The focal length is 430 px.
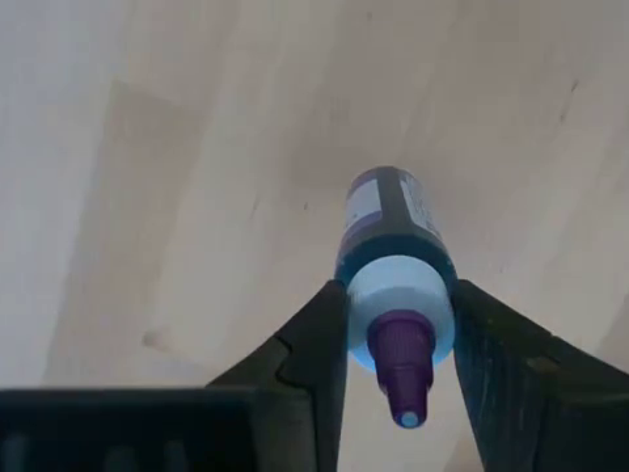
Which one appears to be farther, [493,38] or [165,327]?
[165,327]

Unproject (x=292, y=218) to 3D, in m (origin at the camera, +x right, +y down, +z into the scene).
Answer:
(-0.010, -0.009, 0.213)

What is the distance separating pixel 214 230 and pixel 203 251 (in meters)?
0.013

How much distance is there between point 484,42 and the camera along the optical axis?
18.6cm

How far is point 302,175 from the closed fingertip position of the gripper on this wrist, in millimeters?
114

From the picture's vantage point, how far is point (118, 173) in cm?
21.6

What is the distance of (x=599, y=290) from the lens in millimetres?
208

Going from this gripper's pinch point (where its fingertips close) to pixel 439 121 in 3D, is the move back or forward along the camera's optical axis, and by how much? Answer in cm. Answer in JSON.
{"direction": "forward", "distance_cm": 8.8}

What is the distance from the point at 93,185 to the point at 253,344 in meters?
0.114

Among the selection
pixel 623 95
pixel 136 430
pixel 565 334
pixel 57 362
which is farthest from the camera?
pixel 57 362

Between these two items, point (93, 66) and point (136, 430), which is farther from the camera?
point (93, 66)

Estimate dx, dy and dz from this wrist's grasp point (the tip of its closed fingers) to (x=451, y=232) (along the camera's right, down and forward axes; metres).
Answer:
(0.049, -0.020, 0.100)

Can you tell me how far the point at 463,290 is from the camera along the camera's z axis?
0.094 metres

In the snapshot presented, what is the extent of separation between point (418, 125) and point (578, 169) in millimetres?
81

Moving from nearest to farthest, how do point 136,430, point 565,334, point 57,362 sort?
point 136,430
point 565,334
point 57,362

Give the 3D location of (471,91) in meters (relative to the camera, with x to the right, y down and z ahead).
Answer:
(0.073, -0.067, 0.191)

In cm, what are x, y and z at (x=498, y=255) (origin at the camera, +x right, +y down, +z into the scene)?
(9.4, 1.0, 20.8)

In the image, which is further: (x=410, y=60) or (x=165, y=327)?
(x=165, y=327)

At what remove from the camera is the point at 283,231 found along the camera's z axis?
0.215m

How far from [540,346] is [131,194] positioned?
201mm

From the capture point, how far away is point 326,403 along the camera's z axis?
69mm

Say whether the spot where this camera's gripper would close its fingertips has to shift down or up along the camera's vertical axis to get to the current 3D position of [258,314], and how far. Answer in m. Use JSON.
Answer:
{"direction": "down", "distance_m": 0.023}

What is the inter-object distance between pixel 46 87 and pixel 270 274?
0.453 feet

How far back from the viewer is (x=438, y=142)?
0.649ft

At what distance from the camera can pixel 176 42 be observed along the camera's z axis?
19.8 centimetres

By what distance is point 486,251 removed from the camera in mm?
208

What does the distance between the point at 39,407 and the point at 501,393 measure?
6.5 centimetres
